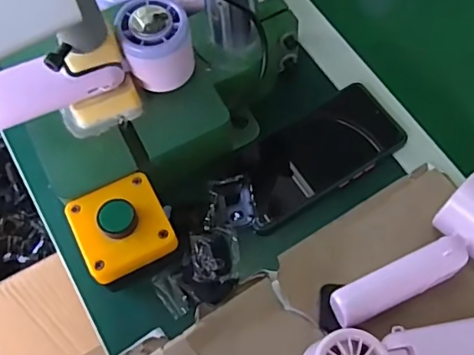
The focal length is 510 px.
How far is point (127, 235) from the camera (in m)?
0.384
